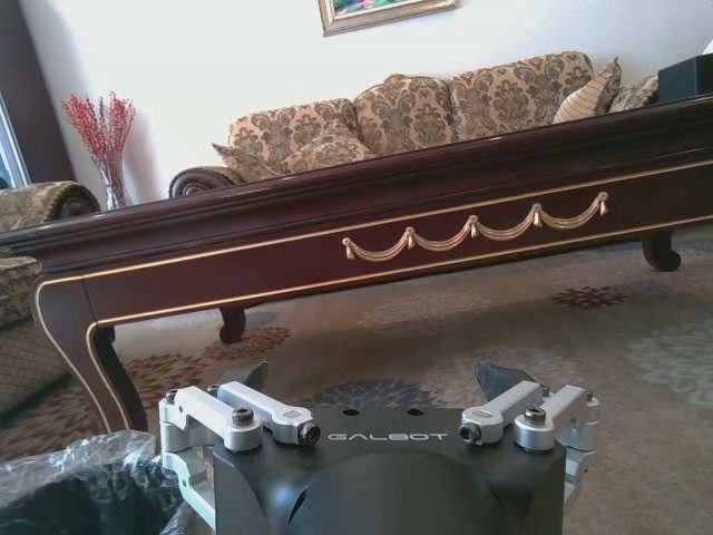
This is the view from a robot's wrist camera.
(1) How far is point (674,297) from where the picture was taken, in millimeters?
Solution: Estimated at 1227 millimeters.
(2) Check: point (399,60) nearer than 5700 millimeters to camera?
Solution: yes
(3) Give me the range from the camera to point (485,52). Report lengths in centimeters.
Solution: Looks like 261.3 centimeters.
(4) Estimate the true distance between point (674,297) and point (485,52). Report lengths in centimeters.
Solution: ~196.4 centimeters
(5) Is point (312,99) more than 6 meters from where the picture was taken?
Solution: no
